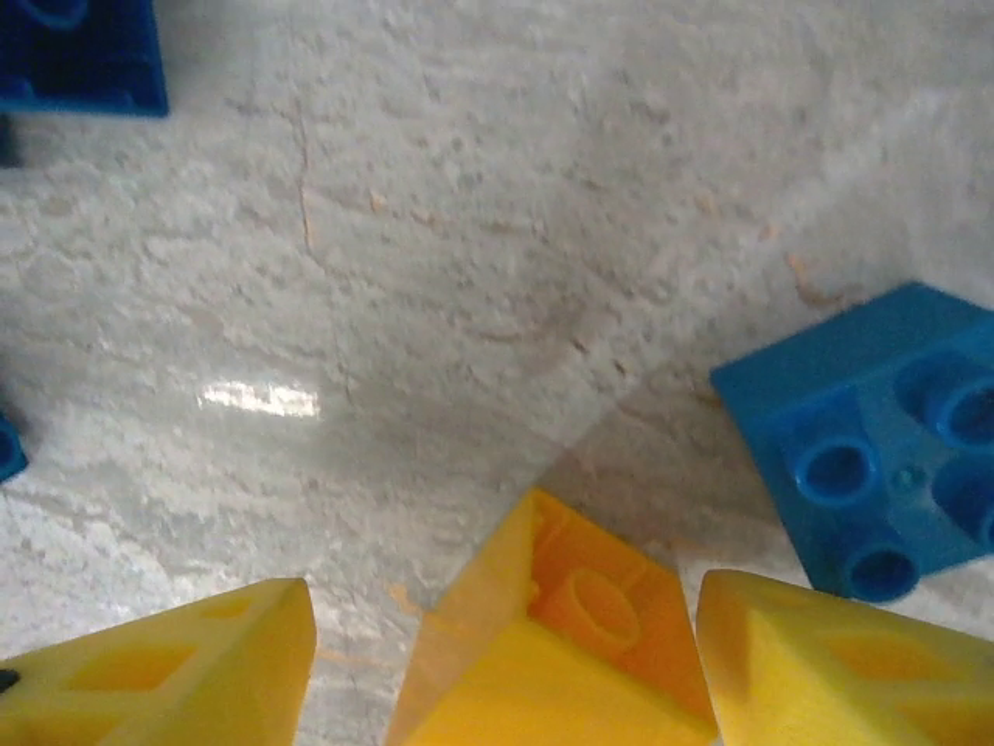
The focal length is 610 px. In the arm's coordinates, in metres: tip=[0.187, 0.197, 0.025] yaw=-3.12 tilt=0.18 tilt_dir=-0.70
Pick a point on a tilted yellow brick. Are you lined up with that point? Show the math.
Tilted yellow brick: pixel (559, 655)
Spot straight below the gripper: (505, 603)
Gap right in the image ≈ 0.009 m
Gap up in the image ≈ 0.004 m
Image right, in the arm's axes = (cos(yaw), sin(yaw)) = (cos(-3.12), sin(-3.12)) = (-1.000, -0.022)
Image up, in the arm's axes = (-sin(yaw), cos(yaw)) = (0.022, -1.000)
Move = gap right × image right + gap up × image up = 0.009 × (-1.000, -0.022) + 0.004 × (0.022, -1.000) = (-0.009, -0.004) m
Goal = tip + move = (0.187, 0.197) + (-0.009, -0.004) = (0.178, 0.193) m
Distance to move = √((-0.009)² + (-0.004)²) = 0.010 m
Lined up (within 0.02 m)? 0.010 < 0.02, so yes
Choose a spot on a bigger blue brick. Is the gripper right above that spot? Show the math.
Bigger blue brick: pixel (870, 451)
Spot straight below the gripper: (505, 603)
Gap right in the image ≈ 0.049 m
Gap up in the image ≈ 0.028 m
Image right, in the arm's axes = (cos(yaw), sin(yaw)) = (cos(-3.12), sin(-3.12)) = (-1.000, -0.022)
Image up, in the arm's axes = (-sin(yaw), cos(yaw)) = (0.022, -1.000)
Move = gap right × image right + gap up × image up = 0.049 × (-1.000, -0.022) + 0.028 × (0.022, -1.000) = (-0.048, -0.029) m
Goal = tip + move = (0.187, 0.197) + (-0.048, -0.029) = (0.139, 0.168) m
Distance to move = √((-0.048)² + (-0.029)²) = 0.056 m
Lined up (within 0.02 m)? 0.056 ≥ 0.02, so no
